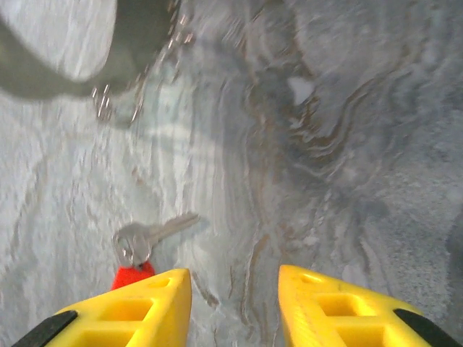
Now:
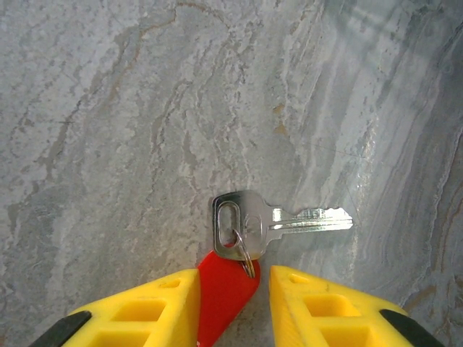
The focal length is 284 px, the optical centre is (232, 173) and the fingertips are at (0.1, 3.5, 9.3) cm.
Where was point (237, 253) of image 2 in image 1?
[135, 261]
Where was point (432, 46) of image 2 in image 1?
[210, 104]
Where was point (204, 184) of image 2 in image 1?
[105, 229]
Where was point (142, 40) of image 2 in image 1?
[48, 165]
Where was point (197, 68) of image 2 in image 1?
[82, 168]
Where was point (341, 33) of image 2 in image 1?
[156, 117]
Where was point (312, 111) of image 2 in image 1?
[154, 164]
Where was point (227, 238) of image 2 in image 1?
[127, 255]
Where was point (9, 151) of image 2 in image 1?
out of view
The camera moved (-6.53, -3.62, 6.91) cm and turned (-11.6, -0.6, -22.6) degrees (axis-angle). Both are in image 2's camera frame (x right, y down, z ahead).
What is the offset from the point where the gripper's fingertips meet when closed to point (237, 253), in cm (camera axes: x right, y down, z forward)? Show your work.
Match in image 1: (135, 261)
Lens distortion: small
Corrected for the turn = (135, 261) rotated by (11.6, 0.6, 22.6) degrees = (126, 161)
Parallax in x = 126 - 237 = -111 px
Pixels from centre = 126 - 232 = -106 px
Depth = (focal length * move right - pixels from centre * move ahead) / parallax = (284 * (-6.53) - (-106) * 6.91) / (-111) = (-1854.52 - (-732.46)) / (-111) = -1122.06 / (-111) = 10.1 cm
Right of the camera = (x - centre x) * depth / focal length = (237 - 232) * 10.1 / 284 = 0.2 cm
Down from the camera = (y - centre y) * depth / focal length = (253 - 173) * 10.1 / 284 = 2.8 cm
Offset = (right, down, depth) - fingertips = (0.2, 2.8, 10.1) - (0.1, 3.5, 9.3) = (0.1, -0.7, 0.8) cm
Between the fingers? maybe
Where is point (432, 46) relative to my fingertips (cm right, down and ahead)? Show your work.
Match in image 1: (210, 104)
Lens distortion: small
Corrected for the turn = (210, 104) rotated by (11.6, 0.6, 22.6) degrees = (253, 38)
Parallax in x = 253 - 432 = -179 px
Pixels from centre = 253 - 232 = 21 px
Depth = (focal length * move right - pixels from centre * move ahead) / parallax = (284 * (-6.53) - 21 * 6.91) / (-179) = (-1854.52 - 145.11) / (-179) = -1999.63 / (-179) = 11.2 cm
Right of the camera = (x - centre x) * depth / focal length = (432 - 232) * 11.2 / 284 = 7.9 cm
Down from the camera = (y - centre y) * depth / focal length = (46 - 173) * 11.2 / 284 = -5.0 cm
Offset = (right, down, depth) - fingertips = (7.9, -5.0, 11.2) - (0.1, 3.5, 9.3) = (7.8, -8.5, 1.9) cm
Between the fingers? no
